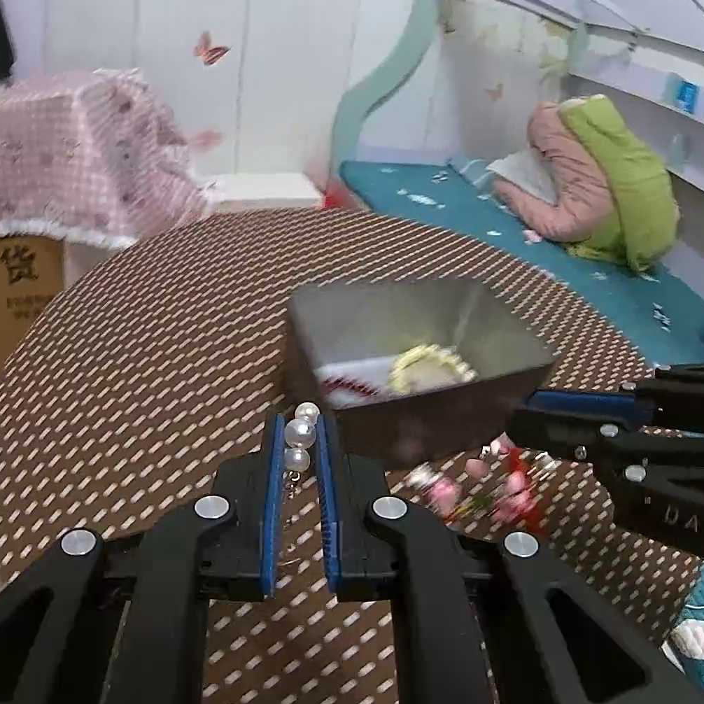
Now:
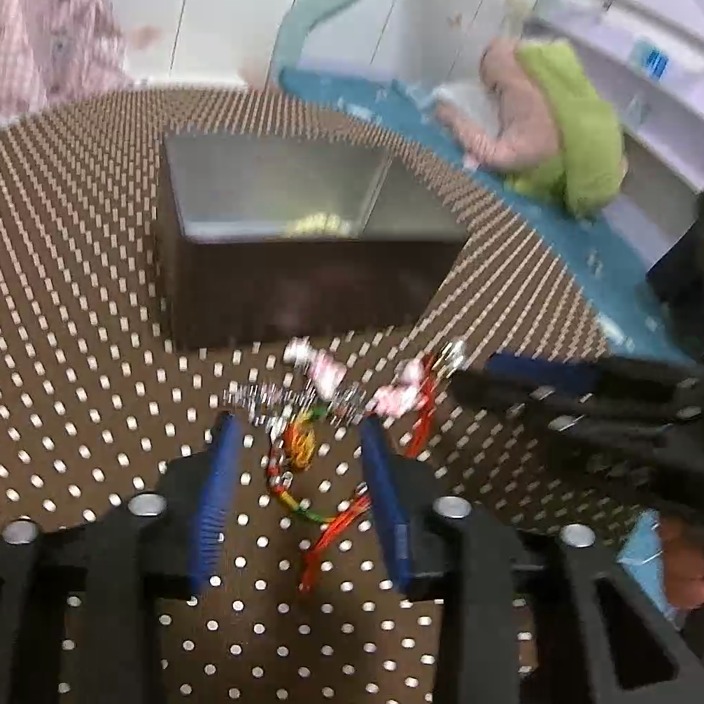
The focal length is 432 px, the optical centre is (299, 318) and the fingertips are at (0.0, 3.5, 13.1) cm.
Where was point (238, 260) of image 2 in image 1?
[371, 412]
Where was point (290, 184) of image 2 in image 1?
[394, 317]
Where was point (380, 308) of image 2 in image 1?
[484, 430]
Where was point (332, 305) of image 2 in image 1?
[445, 434]
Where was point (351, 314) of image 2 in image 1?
[461, 439]
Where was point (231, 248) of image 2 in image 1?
[367, 407]
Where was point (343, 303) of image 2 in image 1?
[454, 432]
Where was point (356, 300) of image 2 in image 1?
[464, 428]
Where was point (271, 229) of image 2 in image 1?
[386, 365]
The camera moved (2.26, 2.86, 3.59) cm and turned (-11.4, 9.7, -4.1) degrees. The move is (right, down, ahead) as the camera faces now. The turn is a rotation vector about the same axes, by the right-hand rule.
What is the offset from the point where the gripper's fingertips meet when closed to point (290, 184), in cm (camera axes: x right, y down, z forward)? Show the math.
Match in image 1: (394, 317)
Lens distortion: too large to triangulate
Depth by eye ≈ 25.7 cm
Right of the camera ≈ -0.6 cm
Down from the camera ≈ -8.3 cm
From the fingertips = (right, down, depth) - fingertips = (-0.6, -8.3, 25.7) - (0.0, 3.5, 13.1) = (-0.6, -11.8, 12.6) cm
Between the fingers? no
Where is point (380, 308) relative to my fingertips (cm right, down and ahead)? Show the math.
Match in image 1: (484, 430)
Lens distortion: too large to triangulate
Depth by eye ≈ 22.4 cm
Right of the camera = (x - centre x) · depth / focal length = (380 - 299) · 22.4 / 432 = 4.2 cm
Down from the camera = (y - centre y) · depth / focal length = (308 - 318) · 22.4 / 432 = -0.5 cm
From the fingertips = (right, down, depth) - fingertips = (4.2, -0.5, 22.4) - (0.0, 3.5, 13.1) = (4.2, -4.0, 9.3) cm
Between the fingers? no
